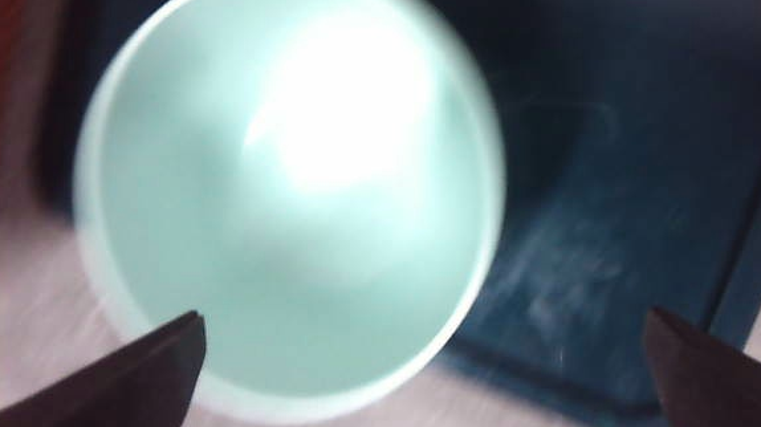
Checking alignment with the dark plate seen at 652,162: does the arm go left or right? Right
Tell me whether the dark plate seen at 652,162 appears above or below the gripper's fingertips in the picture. Above
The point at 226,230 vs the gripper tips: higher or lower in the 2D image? Higher
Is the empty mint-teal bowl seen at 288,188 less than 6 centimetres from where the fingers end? No
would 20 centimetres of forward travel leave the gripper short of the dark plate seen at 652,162 No
